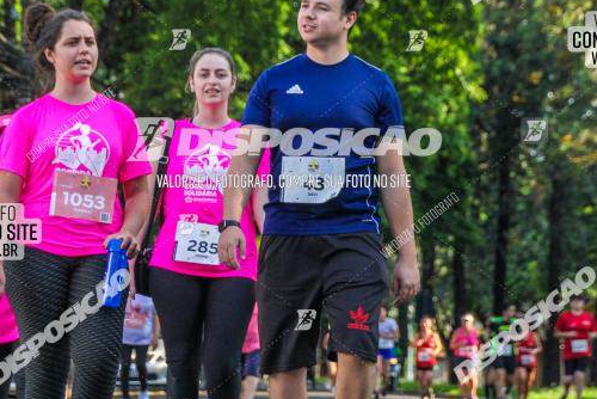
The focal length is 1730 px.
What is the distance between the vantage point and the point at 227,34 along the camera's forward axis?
27.5 metres

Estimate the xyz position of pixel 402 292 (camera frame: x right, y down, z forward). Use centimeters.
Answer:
(42, 37, 694)

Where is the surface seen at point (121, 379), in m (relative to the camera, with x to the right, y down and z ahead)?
(-2.21, 2.24, 21.65)

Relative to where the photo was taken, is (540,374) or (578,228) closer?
(578,228)

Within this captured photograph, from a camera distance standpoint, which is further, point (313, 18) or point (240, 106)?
point (240, 106)

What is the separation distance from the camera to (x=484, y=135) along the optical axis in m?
45.2

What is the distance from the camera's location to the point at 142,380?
792 inches

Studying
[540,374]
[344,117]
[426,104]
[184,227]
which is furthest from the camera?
[540,374]

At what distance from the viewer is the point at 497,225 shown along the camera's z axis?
45.1m

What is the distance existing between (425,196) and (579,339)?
14521 millimetres

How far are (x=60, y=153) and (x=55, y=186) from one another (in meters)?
0.14

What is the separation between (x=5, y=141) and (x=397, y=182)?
1.60 metres

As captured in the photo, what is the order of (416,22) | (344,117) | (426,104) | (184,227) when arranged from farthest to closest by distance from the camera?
(426,104), (416,22), (184,227), (344,117)

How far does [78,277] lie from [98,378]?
0.41 metres

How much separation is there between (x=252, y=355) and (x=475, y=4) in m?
10.8

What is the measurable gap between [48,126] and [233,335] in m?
1.54

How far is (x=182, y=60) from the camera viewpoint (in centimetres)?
2805

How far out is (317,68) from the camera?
702 cm

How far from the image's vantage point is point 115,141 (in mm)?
7129

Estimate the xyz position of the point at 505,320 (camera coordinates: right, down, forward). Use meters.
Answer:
(3.50, 2.05, 29.33)

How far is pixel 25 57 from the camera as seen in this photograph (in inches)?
867

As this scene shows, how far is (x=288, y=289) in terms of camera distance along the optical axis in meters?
6.91

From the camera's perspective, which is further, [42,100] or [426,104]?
[426,104]
